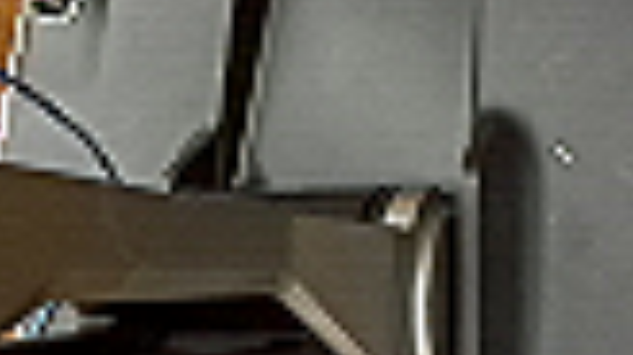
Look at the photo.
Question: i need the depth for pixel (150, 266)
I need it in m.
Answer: Close to 0.201 m.

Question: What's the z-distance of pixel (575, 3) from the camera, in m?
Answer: I'd say 0.410 m.

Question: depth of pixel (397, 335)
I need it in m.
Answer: The depth is 0.321 m.

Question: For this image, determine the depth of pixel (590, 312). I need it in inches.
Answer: Its depth is about 14.5 in.

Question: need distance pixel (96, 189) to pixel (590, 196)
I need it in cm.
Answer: 28.8 cm

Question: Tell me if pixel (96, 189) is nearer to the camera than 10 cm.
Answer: no

